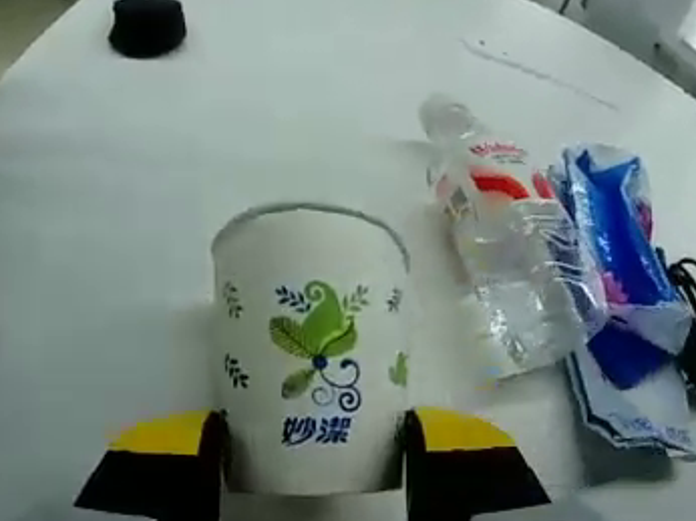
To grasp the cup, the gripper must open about 0.055 m.
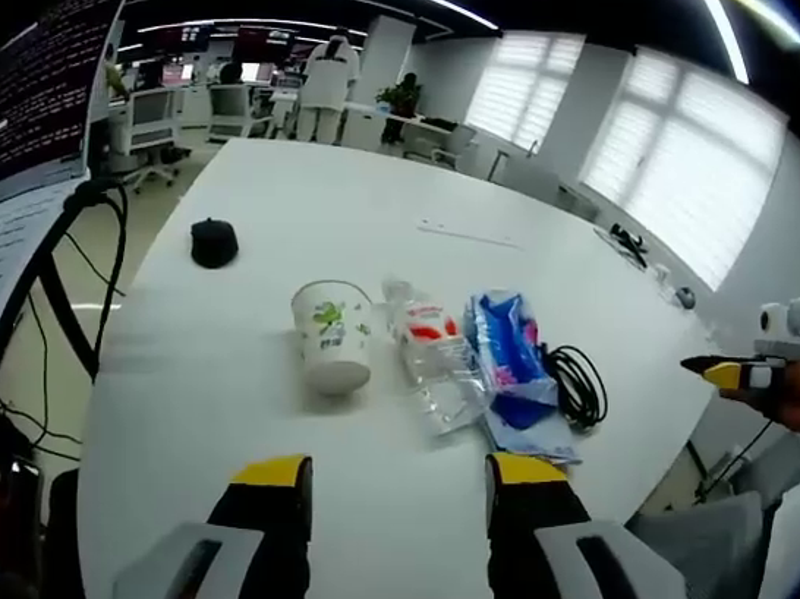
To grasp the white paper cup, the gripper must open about 0.056 m.
